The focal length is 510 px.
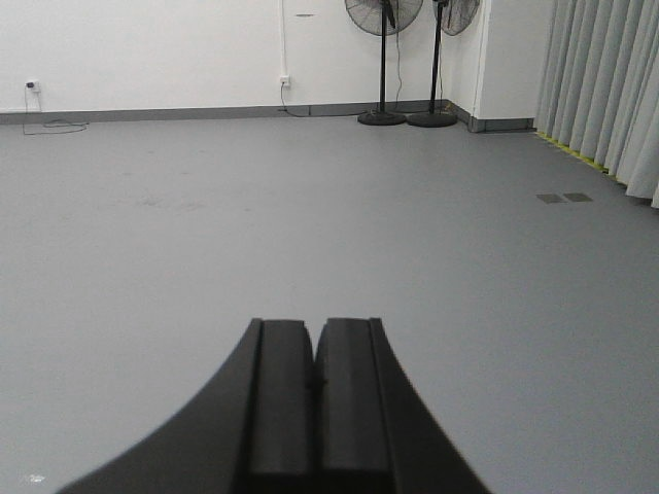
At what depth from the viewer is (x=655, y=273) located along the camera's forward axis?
73.91 inches

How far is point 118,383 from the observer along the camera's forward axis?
1.42 m

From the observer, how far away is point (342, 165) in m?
3.15

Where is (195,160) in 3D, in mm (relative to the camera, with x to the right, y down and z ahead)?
(-795, -414, 3339)

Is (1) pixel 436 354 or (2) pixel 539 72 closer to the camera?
(1) pixel 436 354

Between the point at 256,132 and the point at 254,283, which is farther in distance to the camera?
the point at 256,132

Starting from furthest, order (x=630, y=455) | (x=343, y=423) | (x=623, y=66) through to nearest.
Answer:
1. (x=623, y=66)
2. (x=630, y=455)
3. (x=343, y=423)

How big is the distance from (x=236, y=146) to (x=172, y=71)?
3.848 ft

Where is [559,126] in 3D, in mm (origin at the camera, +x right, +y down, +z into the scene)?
(1551, -621, 3278)

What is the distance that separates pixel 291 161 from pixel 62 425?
7.274 feet

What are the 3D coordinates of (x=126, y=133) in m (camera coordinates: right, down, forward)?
(-1.491, -0.705, 4.011)

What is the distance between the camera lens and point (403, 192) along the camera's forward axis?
8.843 ft

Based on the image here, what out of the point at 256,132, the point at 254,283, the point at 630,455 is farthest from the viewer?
the point at 256,132

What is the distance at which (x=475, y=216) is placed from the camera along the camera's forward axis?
2386mm

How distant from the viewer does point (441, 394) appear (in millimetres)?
1353

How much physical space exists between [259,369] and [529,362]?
1.53m

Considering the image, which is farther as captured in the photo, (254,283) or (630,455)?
(254,283)

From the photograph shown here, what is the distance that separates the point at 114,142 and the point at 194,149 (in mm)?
690

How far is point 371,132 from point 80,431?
3.03 m

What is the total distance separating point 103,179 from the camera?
3.02 m

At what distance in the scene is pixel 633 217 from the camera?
2.32 m

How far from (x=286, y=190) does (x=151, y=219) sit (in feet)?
2.35

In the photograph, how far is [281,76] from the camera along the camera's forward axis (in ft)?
14.01
